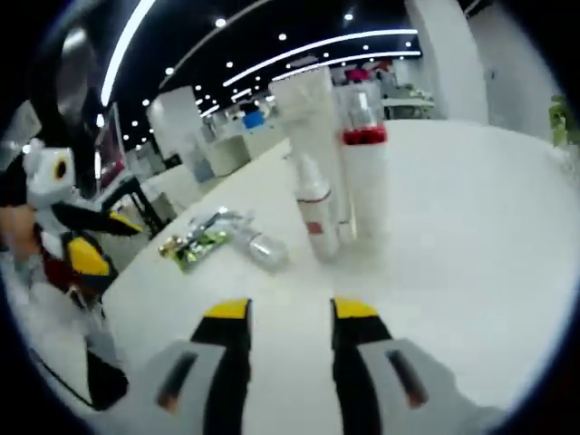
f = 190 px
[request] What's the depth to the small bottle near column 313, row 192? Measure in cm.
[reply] The small bottle near column 313, row 192 sits about 15 cm away.
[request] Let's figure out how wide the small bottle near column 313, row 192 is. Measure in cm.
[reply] 3 cm wide.
